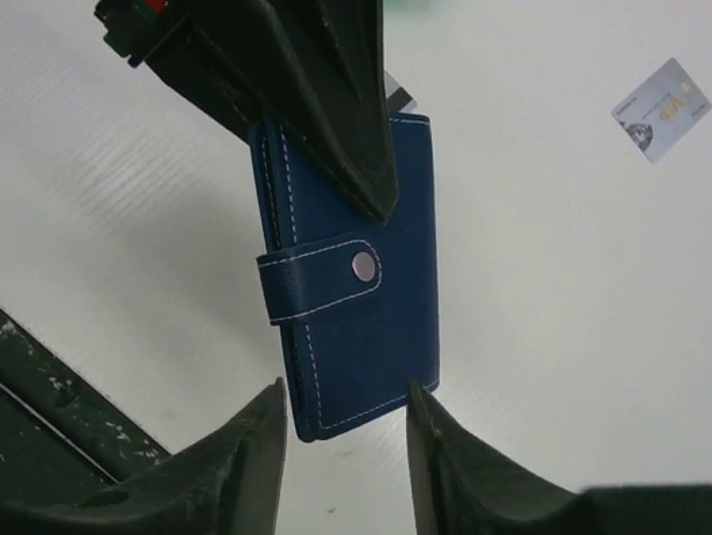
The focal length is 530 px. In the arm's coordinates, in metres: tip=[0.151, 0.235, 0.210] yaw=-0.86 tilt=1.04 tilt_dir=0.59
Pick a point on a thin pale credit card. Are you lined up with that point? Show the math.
Thin pale credit card: pixel (668, 104)
Where the gripper would land, going straight down: (335, 400)
Offset right in the picture ≈ 0.302 m
Offset up in the picture ≈ 0.243 m
Picture right, in the arm's axes = (cos(yaw), sin(yaw)) = (cos(-0.86), sin(-0.86)) = (0.652, -0.758)
Picture up, in the arm's axes = (-sin(yaw), cos(yaw)) = (0.758, 0.652)
Move = offset right × picture right + offset up × picture up = 0.302 × (0.652, -0.758) + 0.243 × (0.758, 0.652) = (0.381, -0.070) m
New position = tip + move = (0.151, 0.235) + (0.381, -0.070) = (0.532, 0.165) m
Distance to move = √(0.381² + (-0.070)²) = 0.387 m
Lined up (within 0.02 m)? 0.387 ≥ 0.02, so no
